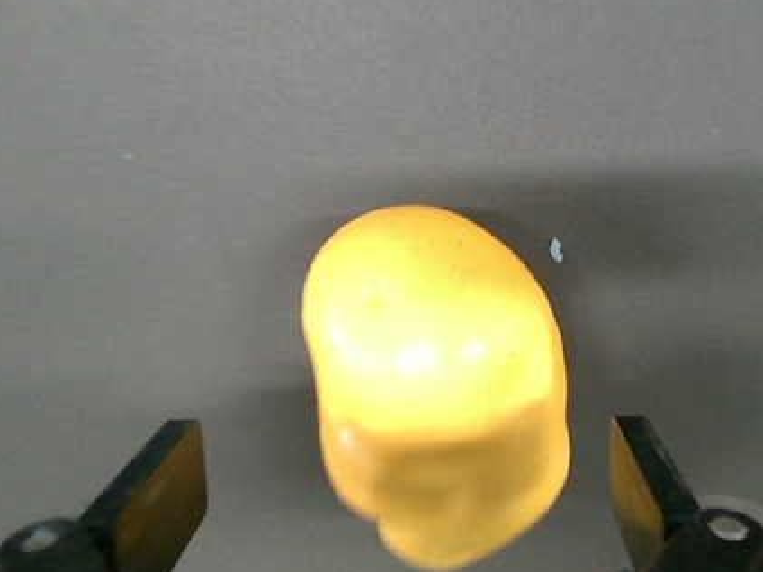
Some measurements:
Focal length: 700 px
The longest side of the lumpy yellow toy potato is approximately 3.4 inches.
